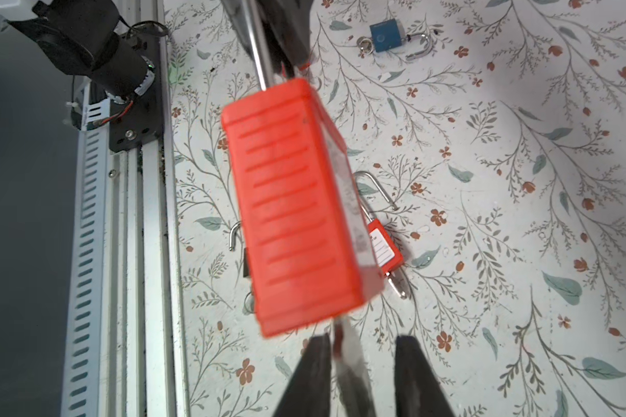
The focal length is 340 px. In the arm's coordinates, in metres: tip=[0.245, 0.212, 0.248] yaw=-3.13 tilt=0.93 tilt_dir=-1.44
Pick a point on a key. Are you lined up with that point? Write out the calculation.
Key: pixel (358, 392)
Going straight down, the gripper lands at: (360, 355)
Gap right in the image ≈ 0.002 m
Gap up in the image ≈ -0.006 m
Image right, in the arm's axes = (cos(yaw), sin(yaw)) = (cos(-3.13), sin(-3.13)) = (-1.000, -0.012)
Image up, in the arm's axes = (-sin(yaw), cos(yaw)) = (0.012, -1.000)
Move = gap right · image right + gap up · image up = 0.002 · (-1.000, -0.012) + (-0.006) · (0.012, -1.000) = (-0.002, 0.006) m
Target = tip + move = (0.245, 0.212) + (-0.002, 0.006) = (0.243, 0.218) m
Distance to move = √((-0.002)² + 0.006²) = 0.006 m
Lined up (within 0.02 m)? 0.006 < 0.02, so yes
